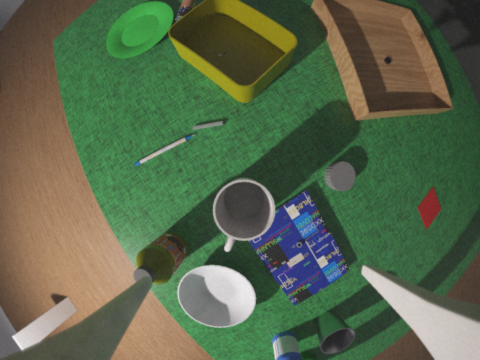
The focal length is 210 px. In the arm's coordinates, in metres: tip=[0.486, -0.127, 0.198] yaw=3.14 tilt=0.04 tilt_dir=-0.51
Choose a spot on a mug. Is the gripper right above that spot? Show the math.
Mug: pixel (243, 211)
Where the gripper would land: (249, 202)
Error right in the picture ≈ -0.010 m
Error up in the picture ≈ -0.015 m
Picture right, in the arm's axes = (cos(yaw), sin(yaw)) = (cos(3.14), sin(3.14)) = (-1.000, 0.002)
Picture up, in the arm's axes = (-sin(yaw), cos(yaw)) = (-0.002, -1.000)
Move = error right × picture right + error up × picture up = -0.010 × (-1.000, 0.002) + (-0.015) × (-0.002, -1.000) = (0.010, 0.015) m
Target = tip + move = (0.486, -0.127) + (0.010, 0.015) = (0.496, -0.112) m
Distance to move = √(0.010² + 0.015²) = 0.018 m
Lined up (within 0.02 m)? 0.018 < 0.02, so yes
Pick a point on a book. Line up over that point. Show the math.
Book: pixel (306, 259)
Where the gripper would land: (249, 202)
Error right in the picture ≈ 0.106 m
Error up in the picture ≈ -0.112 m
Picture right, in the arm's axes = (cos(yaw), sin(yaw)) = (cos(3.14), sin(3.14)) = (-1.000, 0.002)
Picture up, in the arm's axes = (-sin(yaw), cos(yaw)) = (-0.002, -1.000)
Move = error right × picture right + error up × picture up = 0.106 × (-1.000, 0.002) + (-0.112) × (-0.002, -1.000) = (-0.106, 0.112) m
Target = tip + move = (0.486, -0.127) + (-0.106, 0.112) = (0.380, -0.015) m
Distance to move = √((-0.106)² + 0.112²) = 0.154 m
Lined up before moving (within 0.02 m)? 0.154 ≥ 0.02, so no
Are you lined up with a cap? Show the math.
Cap: pixel (340, 175)
Where the gripper would land: (249, 202)
Error right in the picture ≈ 0.164 m
Error up in the picture ≈ 0.044 m
Picture right, in the arm's axes = (cos(yaw), sin(yaw)) = (cos(3.14), sin(3.14)) = (-1.000, 0.002)
Picture up, in the arm's axes = (-sin(yaw), cos(yaw)) = (-0.002, -1.000)
Move = error right × picture right + error up × picture up = 0.164 × (-1.000, 0.002) + 0.044 × (-0.002, -1.000) = (-0.164, -0.044) m
Target = tip + move = (0.486, -0.127) + (-0.164, -0.044) = (0.322, -0.171) m
Distance to move = √((-0.164)² + (-0.044)²) = 0.170 m
Lined up (within 0.02 m)? 0.170 ≥ 0.02, so no
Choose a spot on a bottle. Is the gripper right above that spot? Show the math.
Bottle: pixel (160, 258)
Where the gripper would land: (249, 202)
Error right in the picture ≈ -0.132 m
Error up in the picture ≈ -0.069 m
Picture right, in the arm's axes = (cos(yaw), sin(yaw)) = (cos(3.14), sin(3.14)) = (-1.000, 0.002)
Picture up, in the arm's axes = (-sin(yaw), cos(yaw)) = (-0.002, -1.000)
Move = error right × picture right + error up × picture up = -0.132 × (-1.000, 0.002) + (-0.069) × (-0.002, -1.000) = (0.132, 0.069) m
Target = tip + move = (0.486, -0.127) + (0.132, 0.069) = (0.618, -0.058) m
Distance to move = √(0.132² + 0.069²) = 0.149 m
Lined up (within 0.02 m)? 0.149 ≥ 0.02, so no
